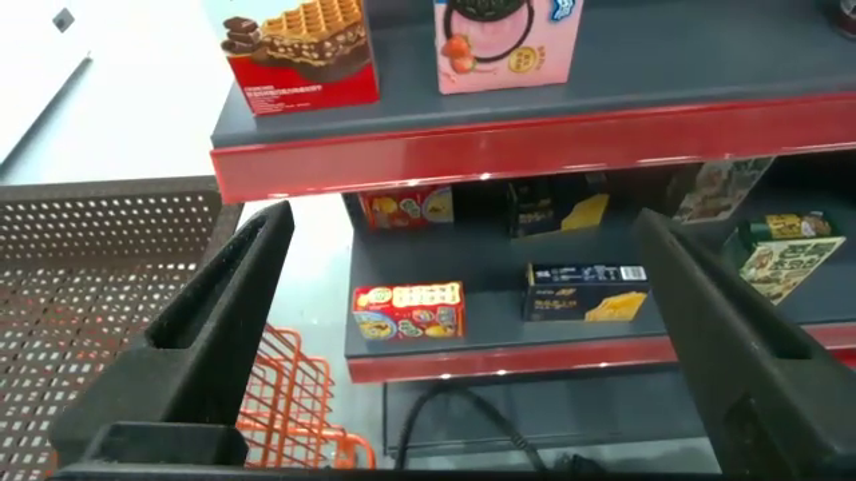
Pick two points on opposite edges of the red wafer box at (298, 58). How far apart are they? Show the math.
Physical size: about 9.2 cm
Endpoints: (233, 70), (369, 47)
Size in pixels = sqrt((369 - 233)^2 + (70 - 47)^2) = 138 px
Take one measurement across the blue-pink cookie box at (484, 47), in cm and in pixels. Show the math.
Physical size: about 9.4 cm
Endpoints: (435, 47), (574, 47)
Size in pixels = 574 - 435 = 139 px
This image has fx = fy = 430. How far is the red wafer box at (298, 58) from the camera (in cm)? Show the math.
Depth = focal length * physical size / size in pixels = 430 * 9.2 / 138 = 28.7 cm
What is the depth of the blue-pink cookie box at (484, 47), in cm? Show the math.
Depth = focal length * physical size / size in pixels = 430 * 9.4 / 139 = 29.1 cm
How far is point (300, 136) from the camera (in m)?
0.306
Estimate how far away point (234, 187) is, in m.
0.315
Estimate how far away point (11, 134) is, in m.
1.696
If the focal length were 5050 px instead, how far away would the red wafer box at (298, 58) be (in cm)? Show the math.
Depth = focal length * physical size / size in pixels = 5050 * 9.2 / 138 = 336.7 cm
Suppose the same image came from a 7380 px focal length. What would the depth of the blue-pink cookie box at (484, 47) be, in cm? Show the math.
Depth = focal length * physical size / size in pixels = 7380 * 9.4 / 139 = 499.1 cm
